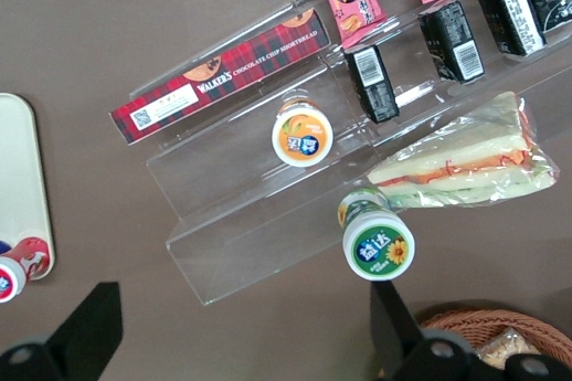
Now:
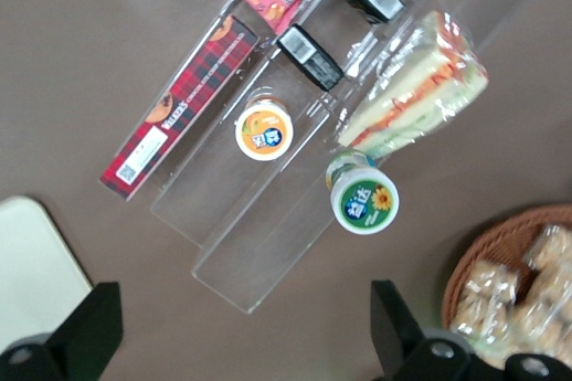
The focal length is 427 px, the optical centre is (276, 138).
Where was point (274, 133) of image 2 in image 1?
[312, 142]
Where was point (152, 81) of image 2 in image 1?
[198, 37]
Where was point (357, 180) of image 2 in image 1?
[382, 224]
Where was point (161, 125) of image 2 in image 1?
[197, 86]
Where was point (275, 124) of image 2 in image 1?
[317, 134]
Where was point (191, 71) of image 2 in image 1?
[250, 46]
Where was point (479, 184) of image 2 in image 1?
[462, 266]
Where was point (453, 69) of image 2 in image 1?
[525, 157]
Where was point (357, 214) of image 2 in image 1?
[367, 257]
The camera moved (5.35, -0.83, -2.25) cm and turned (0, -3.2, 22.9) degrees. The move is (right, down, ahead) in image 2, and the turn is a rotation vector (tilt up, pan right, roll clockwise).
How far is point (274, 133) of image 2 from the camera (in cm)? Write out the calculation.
Same point in image 1: (312, 142)
Lens distortion: small
With the camera's turn undone = (312, 142) rotated by (0, 3.2, -22.9) degrees = (334, 123)
Shift in x = 334 − 274 = 60 px
Pixels from centre = 334 − 276 = 58 px
Depth = (focal length × move right − pixels from centre × move ahead) ÷ shift = (427 × 5.35 − 58 × (-2.25)) ÷ 60 = (2284.45 − (-130.5)) ÷ 60 = 2414.95 ÷ 60 = 40.2 cm
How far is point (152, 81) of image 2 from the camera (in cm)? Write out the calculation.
Same point in image 1: (198, 37)
Lens distortion: small
With the camera's turn undone = (198, 37) rotated by (0, 3.2, -22.9) degrees = (189, 71)
Shift in x = 189 − 152 = 37 px
Pixels from centre = 189 − 276 = -87 px
Depth = (focal length × move right − pixels from centre × move ahead) ÷ shift = (427 × 5.35 − (-87) × (-2.25)) ÷ 37 = (2284.45 − 195.75) ÷ 37 = 2088.7 ÷ 37 = 56.5 cm
